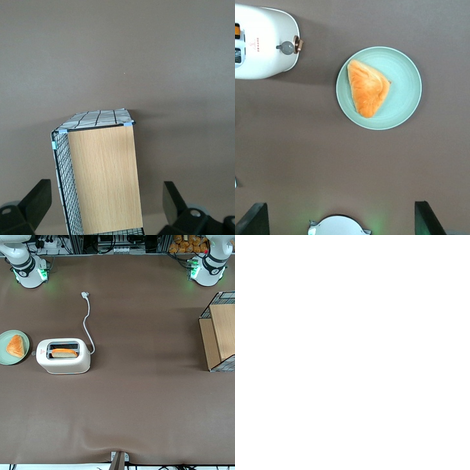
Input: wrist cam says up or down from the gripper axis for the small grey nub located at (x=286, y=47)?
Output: up
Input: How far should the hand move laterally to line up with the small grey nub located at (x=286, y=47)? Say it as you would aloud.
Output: left by twelve centimetres
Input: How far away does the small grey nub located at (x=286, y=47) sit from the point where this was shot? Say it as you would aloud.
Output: forty-five centimetres
